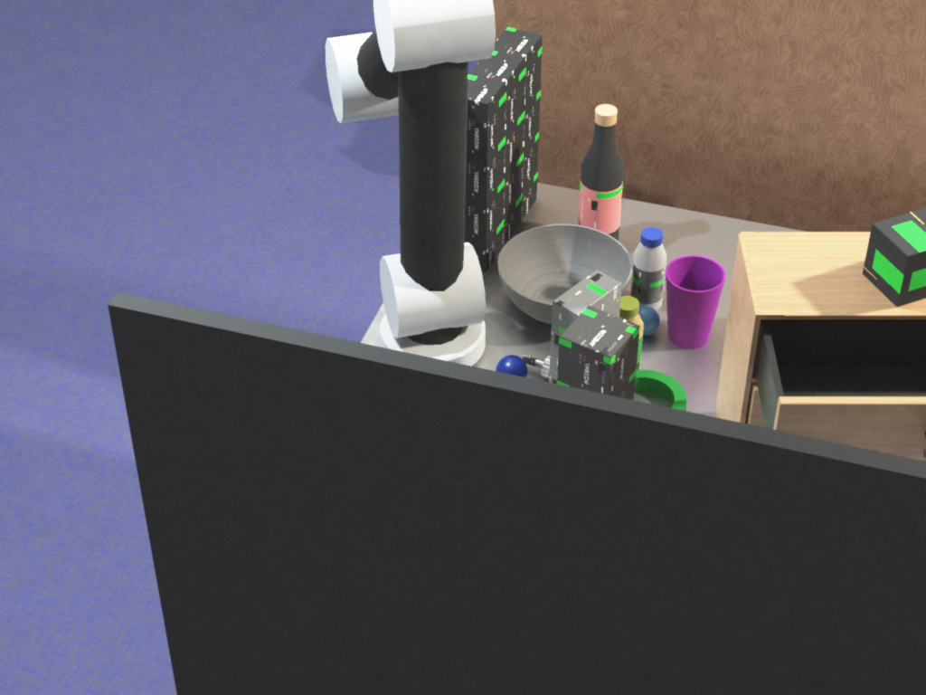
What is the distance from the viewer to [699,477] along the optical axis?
1.441 m

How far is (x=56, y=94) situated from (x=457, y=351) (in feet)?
8.109

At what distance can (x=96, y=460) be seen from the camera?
3.317 metres

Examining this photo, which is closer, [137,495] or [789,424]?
[789,424]

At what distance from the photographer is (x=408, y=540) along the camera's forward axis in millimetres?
1612

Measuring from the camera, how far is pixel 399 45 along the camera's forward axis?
186.9 centimetres

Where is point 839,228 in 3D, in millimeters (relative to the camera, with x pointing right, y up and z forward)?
(588, 186, 2611)

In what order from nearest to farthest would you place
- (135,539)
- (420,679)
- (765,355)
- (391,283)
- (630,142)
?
(420,679) < (765,355) < (391,283) < (630,142) < (135,539)

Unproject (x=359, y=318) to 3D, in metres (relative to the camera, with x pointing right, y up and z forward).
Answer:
(-0.226, 0.064, 3.654)

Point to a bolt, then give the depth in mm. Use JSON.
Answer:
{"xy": [539, 364], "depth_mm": 2218}

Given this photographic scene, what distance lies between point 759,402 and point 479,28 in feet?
1.757

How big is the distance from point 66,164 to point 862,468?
10.080ft

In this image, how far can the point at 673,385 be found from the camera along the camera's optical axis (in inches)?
85.69

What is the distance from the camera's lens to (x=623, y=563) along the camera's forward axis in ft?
5.048

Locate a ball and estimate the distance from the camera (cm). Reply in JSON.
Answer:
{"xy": [649, 319], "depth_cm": 226.5}

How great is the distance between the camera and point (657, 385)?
2.191m

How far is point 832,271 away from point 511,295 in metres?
0.495

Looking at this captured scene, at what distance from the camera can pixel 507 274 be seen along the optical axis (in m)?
2.331

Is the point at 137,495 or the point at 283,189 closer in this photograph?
the point at 137,495
